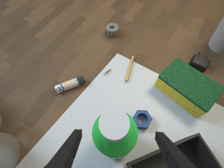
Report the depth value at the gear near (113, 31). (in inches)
approx. 14.5 inches
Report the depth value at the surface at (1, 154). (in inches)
approx. 8.1 inches
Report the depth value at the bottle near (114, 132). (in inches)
approx. 4.9 inches
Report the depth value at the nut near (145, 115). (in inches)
approx. 10.3 inches
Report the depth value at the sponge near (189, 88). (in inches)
approx. 10.0 inches
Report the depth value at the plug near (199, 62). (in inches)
approx. 12.2 inches
